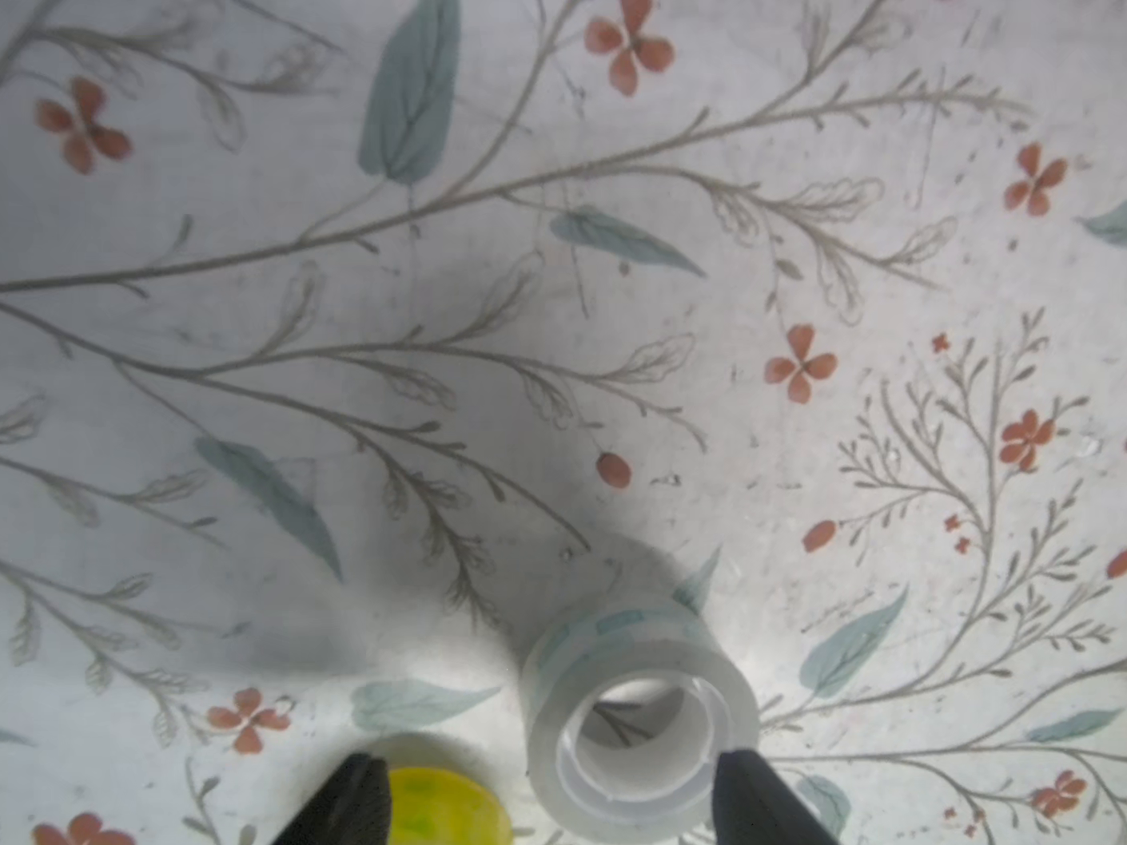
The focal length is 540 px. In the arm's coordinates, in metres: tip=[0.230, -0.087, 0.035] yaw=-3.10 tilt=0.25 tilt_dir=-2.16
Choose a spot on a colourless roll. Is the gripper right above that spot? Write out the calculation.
Colourless roll: pixel (622, 753)
Where the gripper would land: (539, 747)
Error right in the picture ≈ 0.021 m
Error up in the picture ≈ -0.016 m
Picture right, in the arm's axes = (cos(yaw), sin(yaw)) = (cos(-3.10), sin(-3.10)) = (-0.999, -0.042)
Picture up, in the arm's axes = (-sin(yaw), cos(yaw)) = (0.042, -0.999)
Move = error right × picture right + error up × picture up = 0.021 × (-0.999, -0.042) + (-0.016) × (0.042, -0.999) = (-0.022, 0.015) m
Target = tip + move = (0.230, -0.087) + (-0.022, 0.015) = (0.208, -0.072) m
Distance to move = √((-0.022)² + 0.015²) = 0.027 m
Lined up (within 0.02 m)? 0.027 ≥ 0.02, so no
